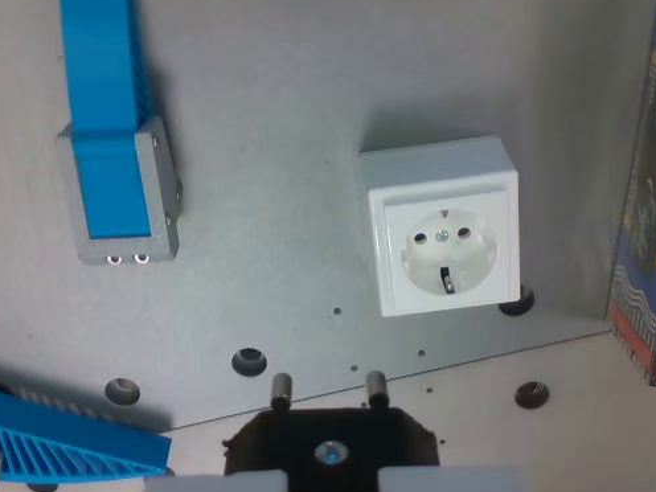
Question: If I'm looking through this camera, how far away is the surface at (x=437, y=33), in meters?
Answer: Roughly 0.346 meters.

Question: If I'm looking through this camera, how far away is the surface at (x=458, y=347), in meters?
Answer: Roughly 0.415 meters.

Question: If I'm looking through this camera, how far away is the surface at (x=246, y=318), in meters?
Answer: Roughly 0.404 meters.

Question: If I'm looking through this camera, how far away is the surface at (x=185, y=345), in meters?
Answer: Roughly 0.410 meters.

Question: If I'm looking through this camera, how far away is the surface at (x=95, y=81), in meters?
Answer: Roughly 0.323 meters.

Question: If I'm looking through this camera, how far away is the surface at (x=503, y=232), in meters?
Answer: Roughly 0.332 meters.

